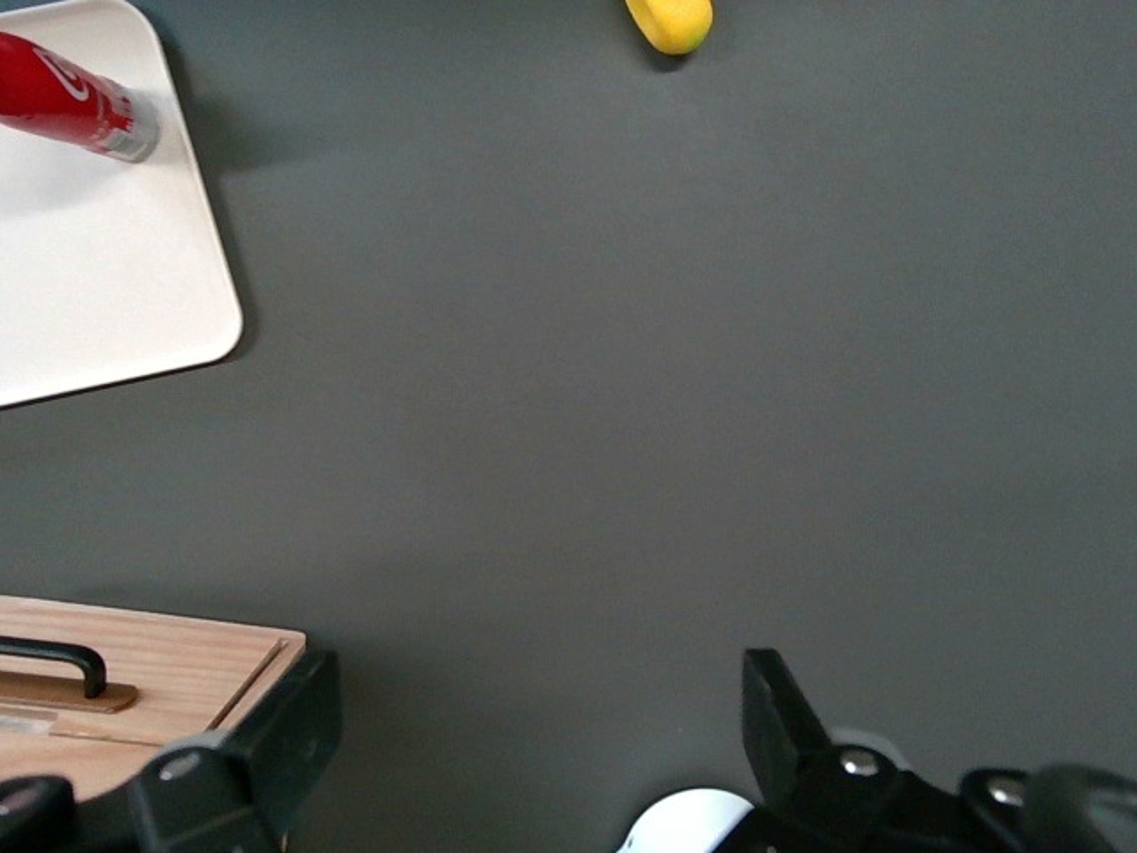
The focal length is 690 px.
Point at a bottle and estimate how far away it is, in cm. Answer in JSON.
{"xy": [54, 98], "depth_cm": 39.7}
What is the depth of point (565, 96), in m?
0.518
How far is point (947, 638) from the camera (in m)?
0.629
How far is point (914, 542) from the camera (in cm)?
60.9
